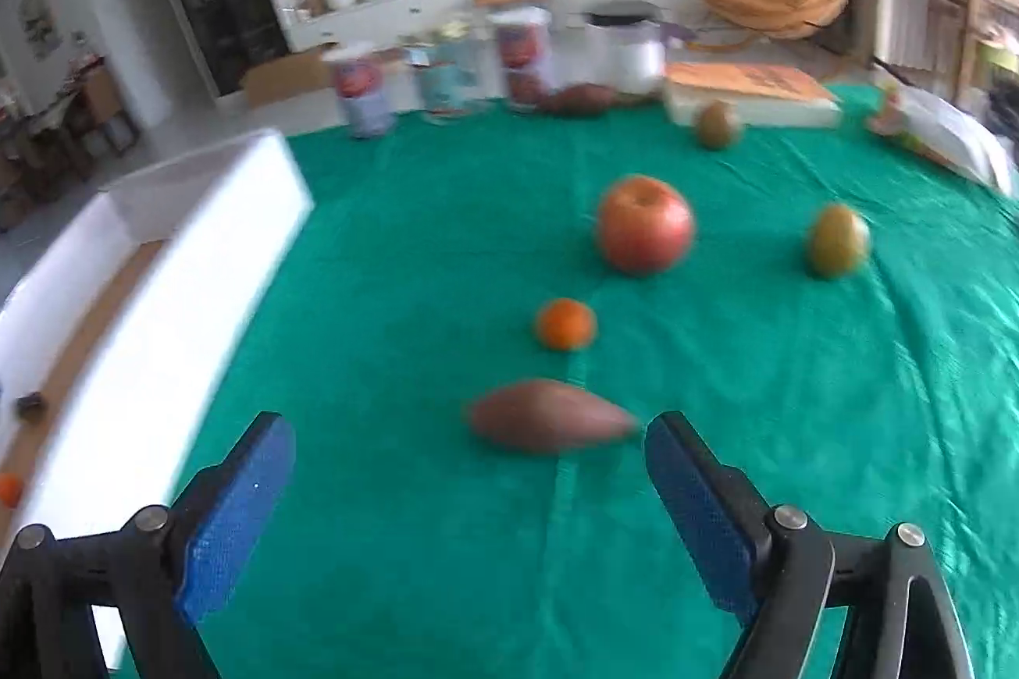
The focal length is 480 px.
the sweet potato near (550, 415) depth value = 23.0 centimeters
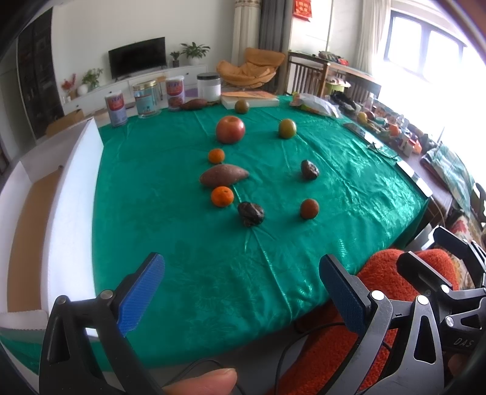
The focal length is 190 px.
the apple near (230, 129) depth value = 38.6 centimeters
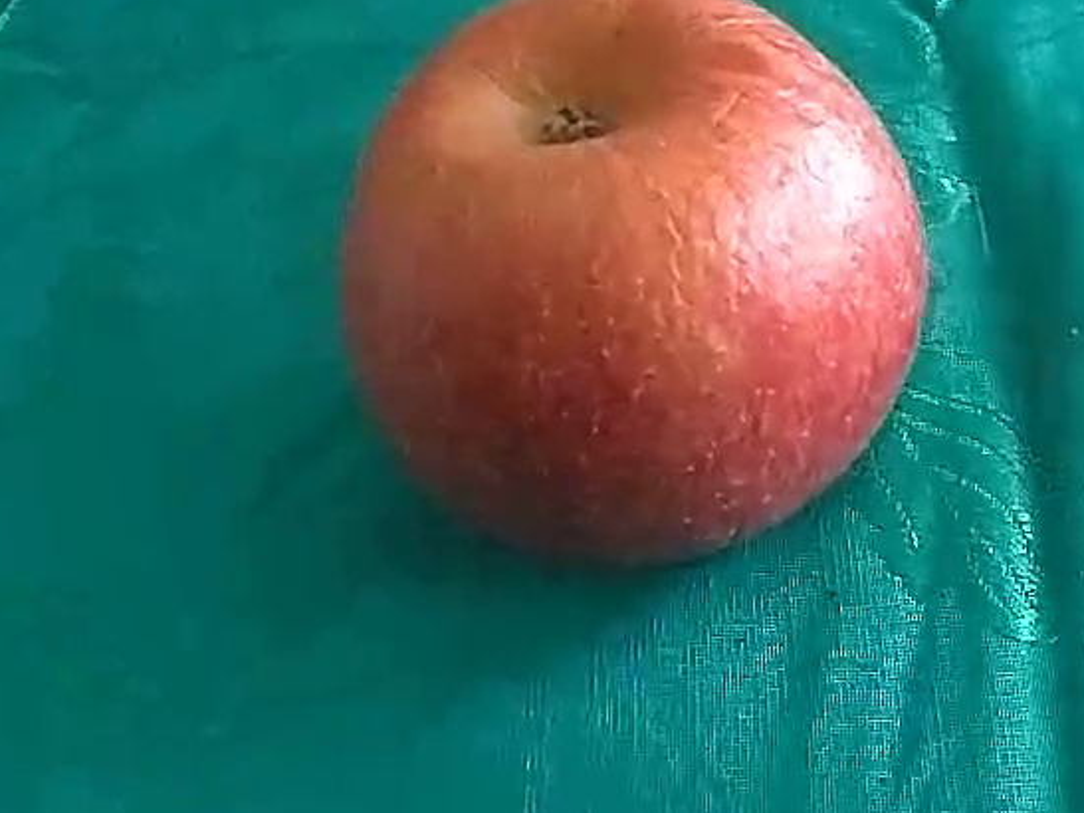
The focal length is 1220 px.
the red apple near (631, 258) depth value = 10.9 centimeters
